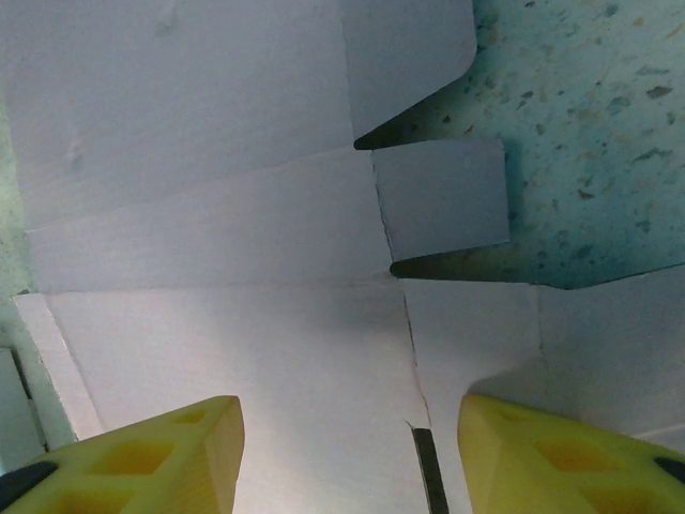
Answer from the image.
1. Which is the far one, the point at (348, 32) or the point at (280, 363)?
a. the point at (280, 363)
b. the point at (348, 32)
a. the point at (280, 363)
2. Can you tell if the point at (328, 366) is closer to the camera than the point at (475, 407)?
a. Yes
b. No
b. No
3. Does the point at (17, 466) lie farther from the camera than the point at (541, 21)?
a. Yes
b. No
a. Yes
4. Please tell me the depth of the point at (35, 419) as seen from the camera.
a. 0.332 m
b. 1.041 m
c. 0.588 m
d. 1.842 m
a. 0.332 m
